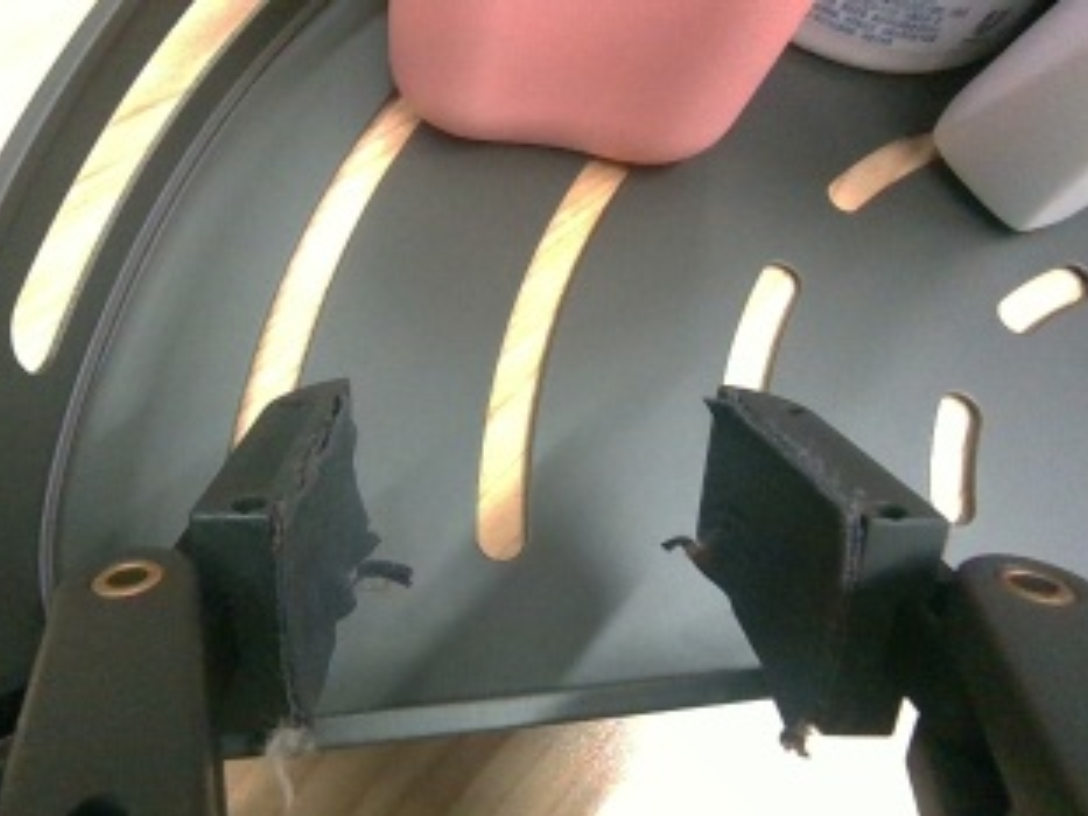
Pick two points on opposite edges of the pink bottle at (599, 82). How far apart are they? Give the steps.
Real size ~ 6.3 cm
Endpoints: (397, 82), (760, 82)
Apparent size = 760 - 397 = 363 px
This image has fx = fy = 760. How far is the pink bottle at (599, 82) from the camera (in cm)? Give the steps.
Distance = focal length * real size / apparent size = 760 * 6.3 / 363 = 13.2 cm
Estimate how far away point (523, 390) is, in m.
0.132
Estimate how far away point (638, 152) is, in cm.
14.3
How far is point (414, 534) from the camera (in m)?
0.121
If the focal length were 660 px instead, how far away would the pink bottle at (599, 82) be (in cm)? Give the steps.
Distance = focal length * real size / apparent size = 660 * 6.3 / 363 = 11.5 cm
